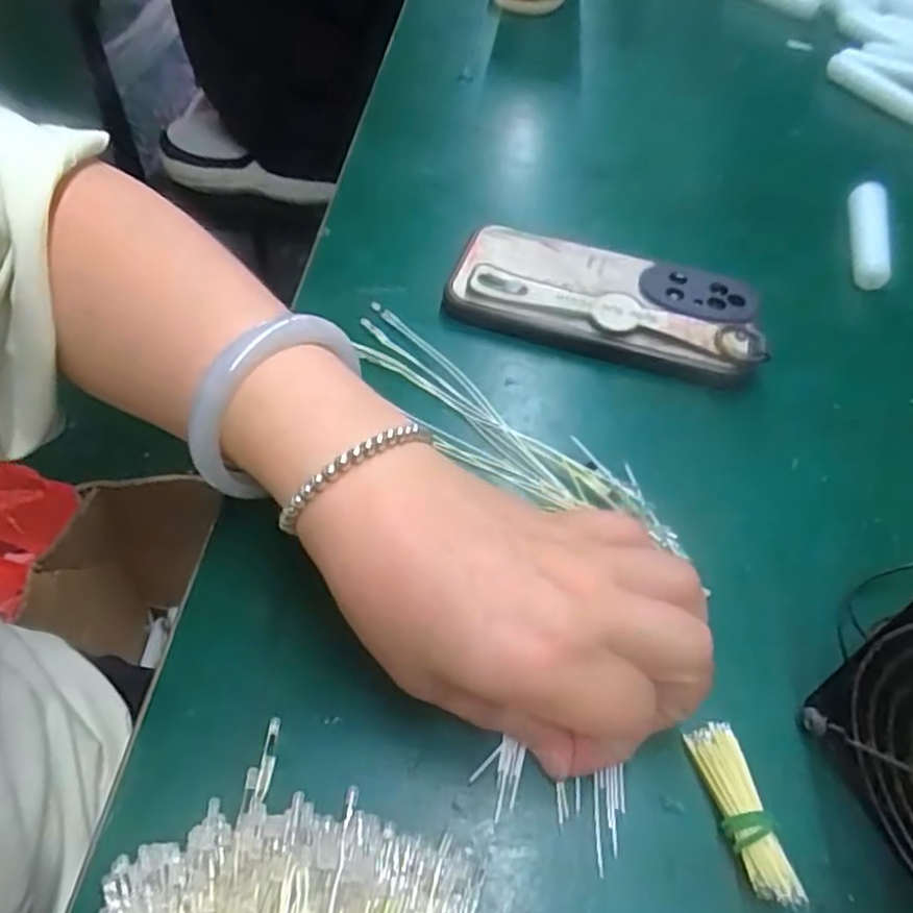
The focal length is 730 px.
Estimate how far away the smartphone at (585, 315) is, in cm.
37.4
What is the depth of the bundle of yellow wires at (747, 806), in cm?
22.7
